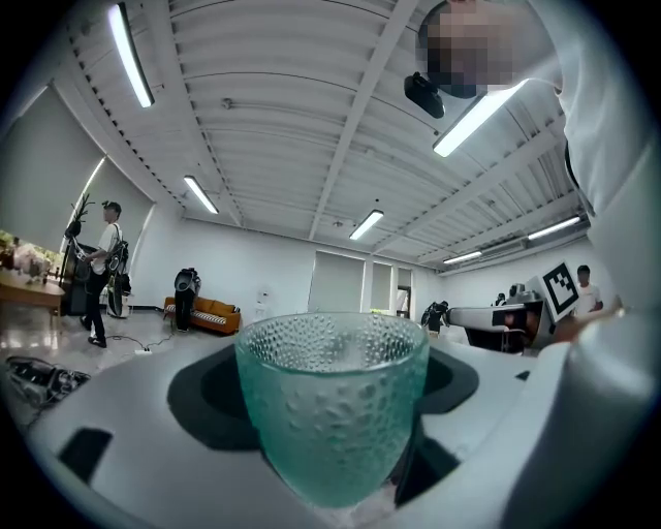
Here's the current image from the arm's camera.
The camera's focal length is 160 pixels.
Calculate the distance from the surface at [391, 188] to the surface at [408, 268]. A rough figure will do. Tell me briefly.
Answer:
Approximately 3.6 m.
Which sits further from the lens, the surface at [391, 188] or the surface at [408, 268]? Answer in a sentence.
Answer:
The surface at [408, 268] is further away.
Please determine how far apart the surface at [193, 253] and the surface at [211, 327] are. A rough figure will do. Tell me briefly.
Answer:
Best guess: 2.0 m.
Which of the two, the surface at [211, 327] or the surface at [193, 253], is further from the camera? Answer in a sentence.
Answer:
The surface at [193, 253] is further.
